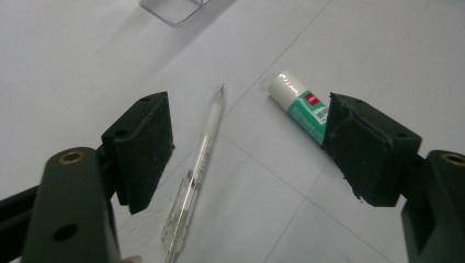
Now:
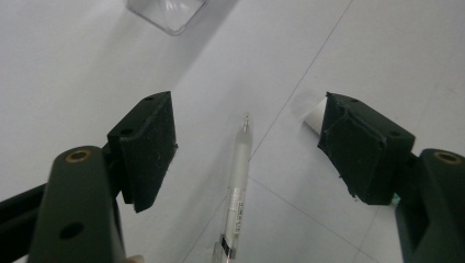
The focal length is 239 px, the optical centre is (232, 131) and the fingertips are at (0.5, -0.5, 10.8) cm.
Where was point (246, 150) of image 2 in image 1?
[219, 109]
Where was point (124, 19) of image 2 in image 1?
[136, 12]
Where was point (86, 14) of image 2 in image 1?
[106, 7]
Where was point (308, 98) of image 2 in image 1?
[274, 79]
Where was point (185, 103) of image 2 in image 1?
[174, 75]
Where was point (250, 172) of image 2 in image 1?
[221, 129]
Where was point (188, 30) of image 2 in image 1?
[186, 24]
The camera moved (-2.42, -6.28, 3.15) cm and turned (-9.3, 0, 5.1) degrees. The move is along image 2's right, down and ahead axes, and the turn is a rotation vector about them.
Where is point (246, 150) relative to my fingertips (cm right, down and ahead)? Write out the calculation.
Same point in image 1: (219, 109)
Lens distortion: small
Without the rotation = (219, 109) rotated by (9.3, 0, -5.1) degrees = (215, 70)
Shift in y = 70 − 150 = -80 px
Pixels from centre = 70 − 131 = -61 px
Depth = (focal length × move down − pixels from centre × move ahead) ÷ shift = (239 × (-6.28) − (-61) × 3.15) ÷ (-80) = (-1500.92 − (-192.15)) ÷ (-80) = -1308.77 ÷ (-80) = 16.4 cm
Right of the camera = (x − centre x) × depth ÷ focal length = (246 − 232) × 16.4 ÷ 239 = 1.0 cm
Down from the camera = (y − centre y) × depth ÷ focal length = (150 − 131) × 16.4 ÷ 239 = 1.3 cm
Offset = (right, down, depth) − fingertips = (1.0, 1.3, 16.4) − (0.5, -0.5, 10.8) = (0.5, 1.8, 5.6) cm
If I closed now, would that point be between the fingertips? no
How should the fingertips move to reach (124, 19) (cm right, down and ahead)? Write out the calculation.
Same point in image 1: (136, 12)
Lens distortion: small
Without the rotation = (136, 12) rotated by (9.3, 0, -5.1) degrees = (113, -31)
Shift in y = -31 − 19 = -50 px
Pixels from centre = -31 − 131 = -162 px
Depth = (focal length × move down − pixels from centre × move ahead) ÷ shift = (239 × (-6.28) − (-162) × 3.15) ÷ (-50) = (-1500.92 − (-510.3)) ÷ (-50) = -990.62 ÷ (-50) = 19.8 cm
Right of the camera = (x − centre x) × depth ÷ focal length = (124 − 232) × 19.8 ÷ 239 = -8.9 cm
Down from the camera = (y − centre y) × depth ÷ focal length = (19 − 131) × 19.8 ÷ 239 = -9.3 cm
Offset = (right, down, depth) − fingertips = (-8.9, -9.3, 19.8) − (0.5, -0.5, 10.8) = (-9.4, -8.8, 9.0) cm
If I closed now, would that point be between the fingertips? no
